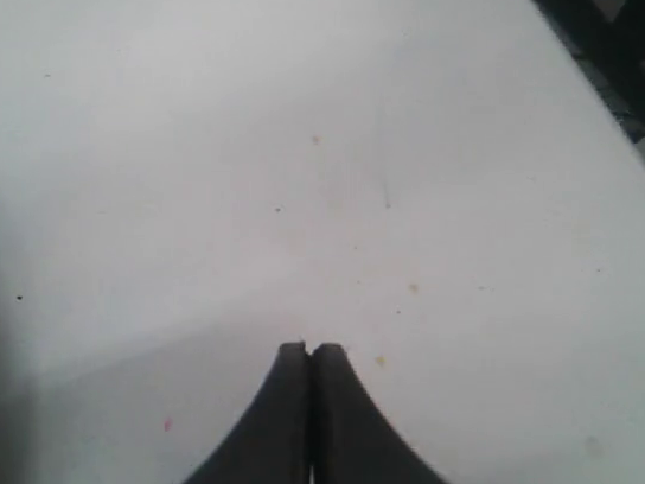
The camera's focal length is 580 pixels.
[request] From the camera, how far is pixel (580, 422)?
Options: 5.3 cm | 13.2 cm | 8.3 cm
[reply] 13.2 cm
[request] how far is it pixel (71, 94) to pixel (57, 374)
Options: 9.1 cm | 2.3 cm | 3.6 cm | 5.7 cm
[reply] 9.1 cm
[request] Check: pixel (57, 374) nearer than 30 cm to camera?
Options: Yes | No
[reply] Yes
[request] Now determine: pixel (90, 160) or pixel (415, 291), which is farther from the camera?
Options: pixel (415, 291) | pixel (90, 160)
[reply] pixel (90, 160)
